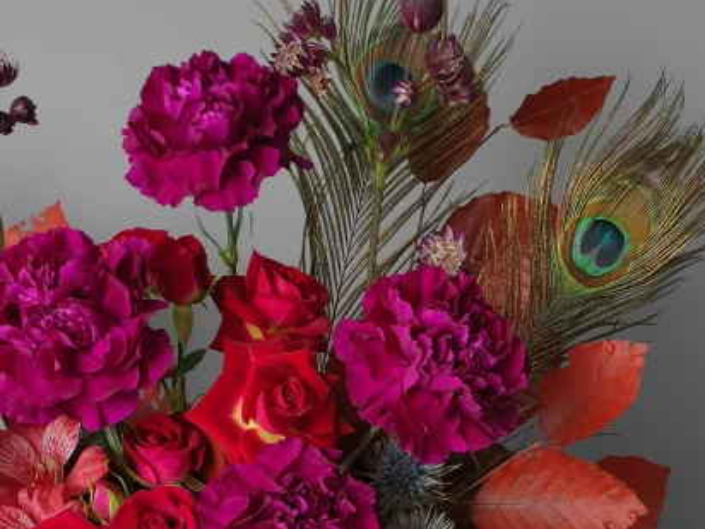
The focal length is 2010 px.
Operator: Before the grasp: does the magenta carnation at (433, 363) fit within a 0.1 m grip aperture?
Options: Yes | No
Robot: Yes
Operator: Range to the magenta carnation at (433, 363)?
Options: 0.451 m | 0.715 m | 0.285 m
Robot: 0.715 m
